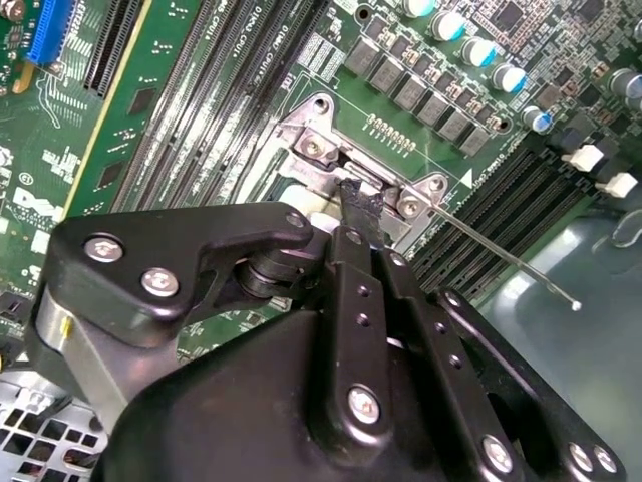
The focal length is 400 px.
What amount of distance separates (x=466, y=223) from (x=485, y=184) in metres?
0.02

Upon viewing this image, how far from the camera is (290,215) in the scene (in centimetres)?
11.5

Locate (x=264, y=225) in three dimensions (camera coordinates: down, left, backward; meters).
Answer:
(-0.004, 0.014, -0.103)

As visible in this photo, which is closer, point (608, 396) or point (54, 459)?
point (608, 396)

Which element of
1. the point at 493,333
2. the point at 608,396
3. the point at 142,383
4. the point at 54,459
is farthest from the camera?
the point at 54,459

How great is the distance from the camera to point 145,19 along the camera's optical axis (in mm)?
101

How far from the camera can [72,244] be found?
0.07 metres

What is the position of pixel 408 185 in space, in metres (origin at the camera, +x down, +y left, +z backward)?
(-0.021, -0.035, -0.156)

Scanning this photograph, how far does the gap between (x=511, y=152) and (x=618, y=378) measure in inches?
3.44

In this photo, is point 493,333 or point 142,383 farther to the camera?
point 493,333

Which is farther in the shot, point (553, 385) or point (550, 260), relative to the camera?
point (550, 260)

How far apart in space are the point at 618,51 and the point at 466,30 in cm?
5.5

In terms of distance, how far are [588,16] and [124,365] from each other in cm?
16.6

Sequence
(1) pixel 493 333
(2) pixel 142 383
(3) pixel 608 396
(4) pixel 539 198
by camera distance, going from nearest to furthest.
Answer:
(2) pixel 142 383, (1) pixel 493 333, (3) pixel 608 396, (4) pixel 539 198

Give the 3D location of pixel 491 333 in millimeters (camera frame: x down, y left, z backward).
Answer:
(27, -48, -111)

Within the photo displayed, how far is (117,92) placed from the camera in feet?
0.36

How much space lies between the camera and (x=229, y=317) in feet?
0.65

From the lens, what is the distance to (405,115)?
146 mm

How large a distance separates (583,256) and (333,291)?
0.433 feet

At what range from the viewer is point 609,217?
0.527 ft

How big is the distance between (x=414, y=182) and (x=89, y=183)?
117 mm

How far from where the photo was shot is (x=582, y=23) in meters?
0.13

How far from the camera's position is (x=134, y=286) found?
0.07 metres
